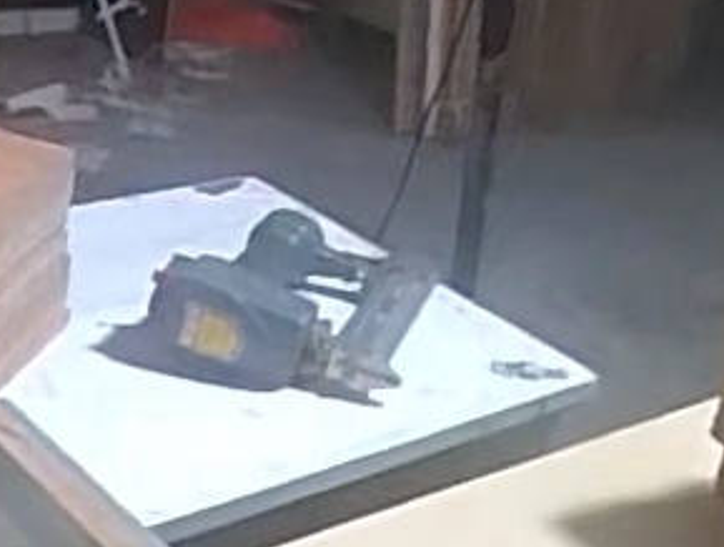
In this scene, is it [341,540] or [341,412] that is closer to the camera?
[341,540]

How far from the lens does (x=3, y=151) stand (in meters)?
0.894

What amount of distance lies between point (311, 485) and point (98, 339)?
0.727 feet

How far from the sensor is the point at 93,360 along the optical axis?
946 millimetres

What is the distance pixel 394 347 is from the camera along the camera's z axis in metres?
0.967

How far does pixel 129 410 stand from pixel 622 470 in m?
0.310

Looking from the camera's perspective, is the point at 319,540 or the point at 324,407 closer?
the point at 319,540

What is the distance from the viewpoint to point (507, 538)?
772 millimetres

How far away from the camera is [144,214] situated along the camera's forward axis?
118.8 cm

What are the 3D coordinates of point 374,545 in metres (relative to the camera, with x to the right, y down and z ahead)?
(0.007, 0.147, 0.760)

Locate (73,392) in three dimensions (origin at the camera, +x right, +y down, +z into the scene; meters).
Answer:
(-0.189, 0.078, 0.915)

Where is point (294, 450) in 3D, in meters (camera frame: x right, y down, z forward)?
(-0.043, 0.113, 0.895)

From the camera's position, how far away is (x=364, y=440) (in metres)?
0.911

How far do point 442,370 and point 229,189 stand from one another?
0.318m

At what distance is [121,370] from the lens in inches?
36.76

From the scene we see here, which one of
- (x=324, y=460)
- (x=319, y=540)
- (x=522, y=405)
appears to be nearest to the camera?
(x=319, y=540)

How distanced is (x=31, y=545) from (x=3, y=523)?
0.95 inches

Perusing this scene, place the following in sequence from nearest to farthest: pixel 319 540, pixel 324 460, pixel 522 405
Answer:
pixel 319 540 < pixel 324 460 < pixel 522 405

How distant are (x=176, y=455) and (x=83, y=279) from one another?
270 millimetres

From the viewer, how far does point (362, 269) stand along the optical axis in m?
1.103

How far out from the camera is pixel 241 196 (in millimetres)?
1212

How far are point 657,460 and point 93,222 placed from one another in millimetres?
531

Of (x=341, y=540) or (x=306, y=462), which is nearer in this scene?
(x=341, y=540)
